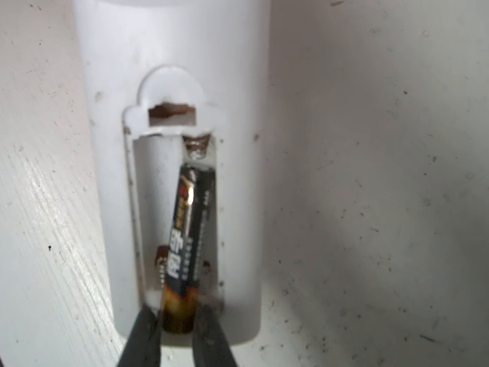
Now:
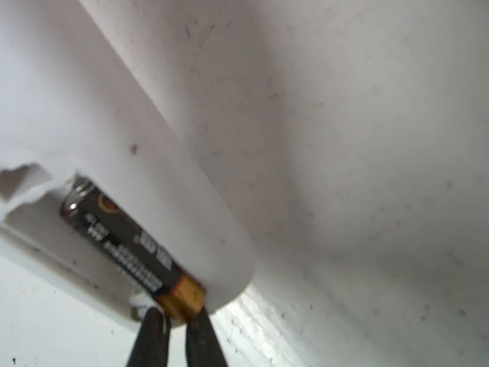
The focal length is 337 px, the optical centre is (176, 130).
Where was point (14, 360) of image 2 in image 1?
[49, 247]
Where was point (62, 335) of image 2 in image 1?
[100, 227]
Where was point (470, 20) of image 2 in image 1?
[368, 69]
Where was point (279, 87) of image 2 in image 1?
[277, 83]
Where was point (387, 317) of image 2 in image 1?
[322, 219]
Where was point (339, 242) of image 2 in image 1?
[300, 173]
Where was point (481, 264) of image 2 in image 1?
[371, 190]
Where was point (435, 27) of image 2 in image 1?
[354, 69]
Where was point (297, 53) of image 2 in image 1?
[288, 68]
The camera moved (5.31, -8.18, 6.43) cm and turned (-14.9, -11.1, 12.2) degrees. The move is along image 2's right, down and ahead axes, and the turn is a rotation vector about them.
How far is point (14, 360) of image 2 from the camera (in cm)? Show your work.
Match in image 1: (49, 247)
Lens distortion: small, but non-square pixels can throw off triangulation
Estimated depth ~ 16.1 cm
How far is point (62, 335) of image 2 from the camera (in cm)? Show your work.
Match in image 1: (100, 227)
Lens distortion: small, but non-square pixels can throw off triangulation
Estimated depth ~ 15.1 cm
